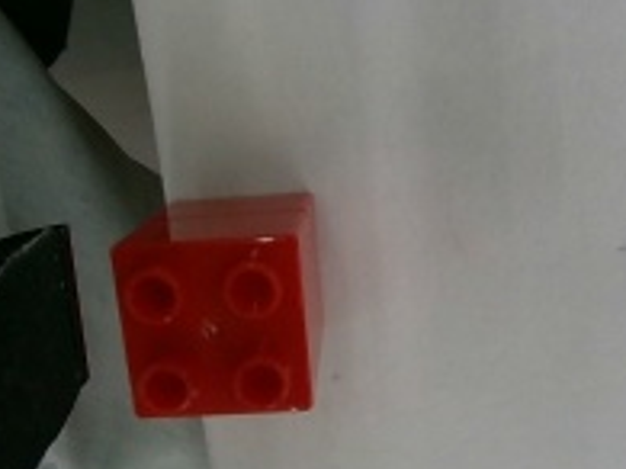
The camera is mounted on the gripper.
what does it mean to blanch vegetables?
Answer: boil briefly, then chill in ice water
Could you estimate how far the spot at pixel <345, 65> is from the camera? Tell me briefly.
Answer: Looks like 14.8 cm.
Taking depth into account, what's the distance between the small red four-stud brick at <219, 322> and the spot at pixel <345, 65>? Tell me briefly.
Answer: Looks like 6.2 cm.
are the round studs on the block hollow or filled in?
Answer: hollow
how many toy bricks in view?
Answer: just one
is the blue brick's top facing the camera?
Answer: the brick is red, not blue, but yes
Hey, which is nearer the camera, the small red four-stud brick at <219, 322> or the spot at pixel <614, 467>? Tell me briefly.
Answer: Pretty sure it's the small red four-stud brick at <219, 322>.
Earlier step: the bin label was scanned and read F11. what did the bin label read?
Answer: F11
